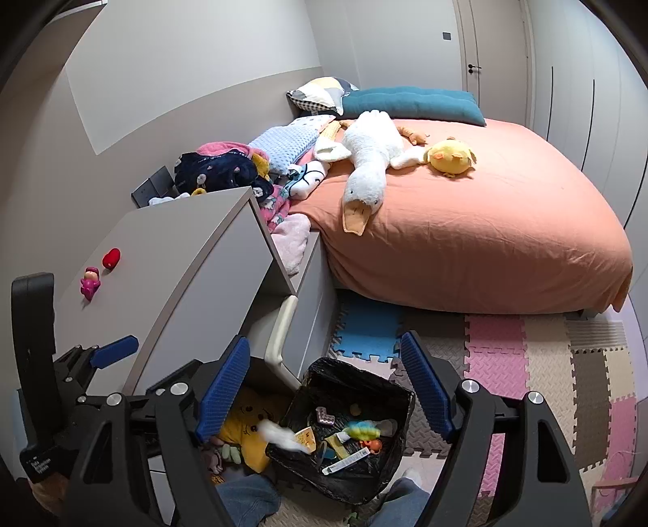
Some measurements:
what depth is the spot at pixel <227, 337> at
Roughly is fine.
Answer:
That's 40 centimetres.
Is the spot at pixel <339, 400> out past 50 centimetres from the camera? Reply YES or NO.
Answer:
YES
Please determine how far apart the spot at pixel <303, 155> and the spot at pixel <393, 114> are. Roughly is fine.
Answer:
Somewhere around 102 centimetres.
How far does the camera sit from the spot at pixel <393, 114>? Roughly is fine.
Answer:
The depth is 149 centimetres.
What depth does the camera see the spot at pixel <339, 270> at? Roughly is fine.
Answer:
About 93 centimetres.
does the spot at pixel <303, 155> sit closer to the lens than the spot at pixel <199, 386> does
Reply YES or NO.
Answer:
NO
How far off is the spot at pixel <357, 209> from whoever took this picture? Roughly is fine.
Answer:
That's 75 centimetres.
